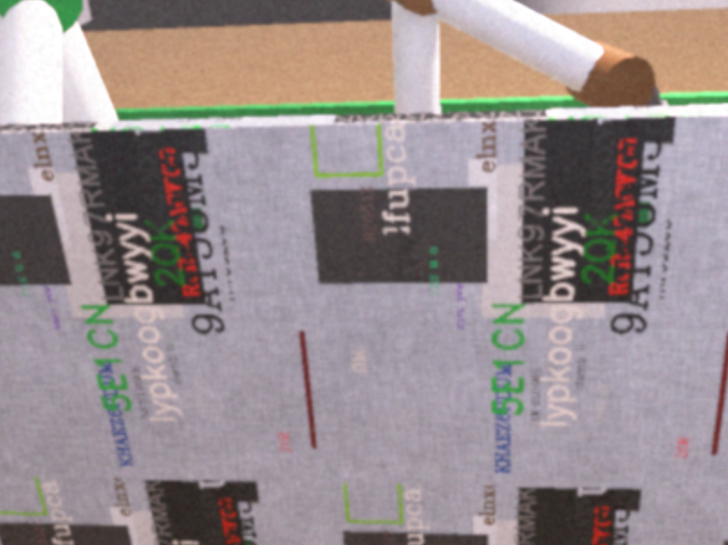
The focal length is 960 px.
Looking at this photo, is pixel (2, 156) farther from the camera than pixel (13, 20)?
A. No B. Yes
A.
camera to pixel (512, 27) distance pls
A. 545 cm B. 64 cm C. 131 cm D. 267 cm
C.
Compute the depth difference, pixel (6, 78) minus pixel (136, 405).
A. 27 cm B. 16 cm C. 9 cm
A.
